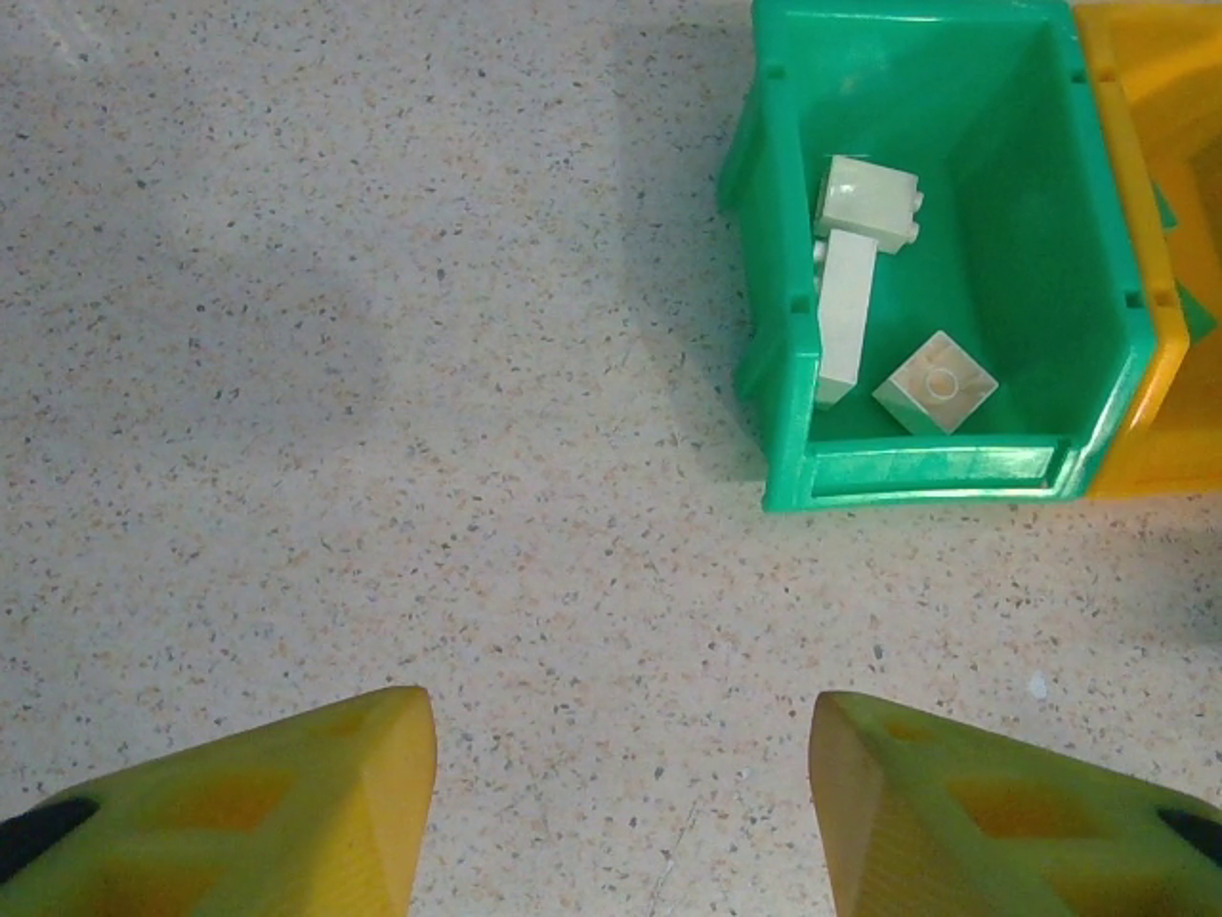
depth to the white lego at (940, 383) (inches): 11.4
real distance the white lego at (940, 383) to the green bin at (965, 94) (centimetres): 12.5
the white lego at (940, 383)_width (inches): 1.5
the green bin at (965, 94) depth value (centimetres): 30.7
